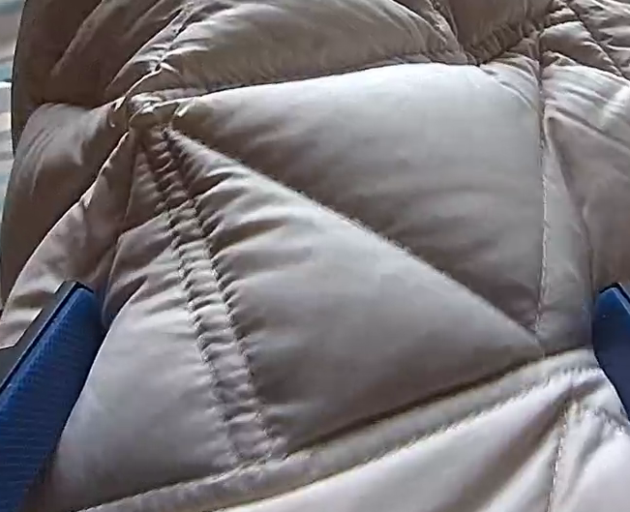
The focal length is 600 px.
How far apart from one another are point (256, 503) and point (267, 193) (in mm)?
55

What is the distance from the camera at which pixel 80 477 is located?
0.303 ft

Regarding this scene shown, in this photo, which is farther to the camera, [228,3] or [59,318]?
[228,3]

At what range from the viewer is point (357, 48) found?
130 millimetres

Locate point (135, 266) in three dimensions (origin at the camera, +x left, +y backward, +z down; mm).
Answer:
(34, -112, 3)

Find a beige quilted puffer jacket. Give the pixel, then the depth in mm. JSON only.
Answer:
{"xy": [350, 174], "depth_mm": 109}

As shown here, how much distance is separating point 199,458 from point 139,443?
1.1cm

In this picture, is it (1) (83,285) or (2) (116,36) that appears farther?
(2) (116,36)

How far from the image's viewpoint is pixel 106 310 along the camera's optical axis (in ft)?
0.374

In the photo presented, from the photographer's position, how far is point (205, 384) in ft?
0.318

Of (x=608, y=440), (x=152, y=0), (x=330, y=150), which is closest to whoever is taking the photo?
(x=608, y=440)

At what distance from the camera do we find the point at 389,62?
13.1 cm

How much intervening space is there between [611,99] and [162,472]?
0.123 metres

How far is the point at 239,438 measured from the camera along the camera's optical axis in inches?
3.65

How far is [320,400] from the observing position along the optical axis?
0.094 meters

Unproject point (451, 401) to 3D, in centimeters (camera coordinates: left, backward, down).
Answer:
(-2.2, -9.6, 2.5)

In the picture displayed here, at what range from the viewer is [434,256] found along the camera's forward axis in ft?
0.345

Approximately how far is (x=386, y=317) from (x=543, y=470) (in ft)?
0.122
